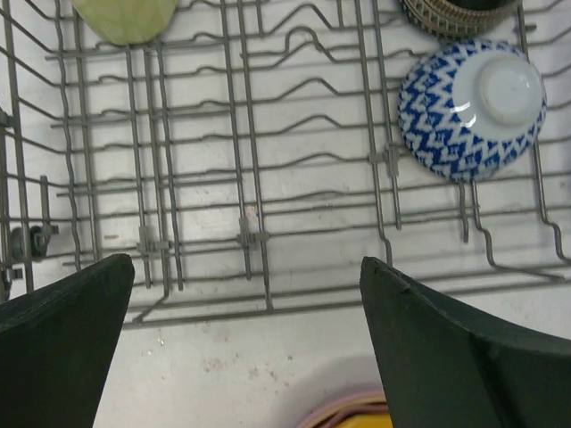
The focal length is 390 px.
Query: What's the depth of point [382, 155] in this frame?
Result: About 33.6 cm.
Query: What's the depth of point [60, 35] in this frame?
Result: About 31.7 cm.
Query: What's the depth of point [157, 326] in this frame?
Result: About 32.2 cm.
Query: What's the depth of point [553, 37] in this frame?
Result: About 35.4 cm.
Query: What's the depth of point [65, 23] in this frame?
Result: About 32.1 cm.
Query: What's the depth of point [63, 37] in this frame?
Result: About 32.0 cm.
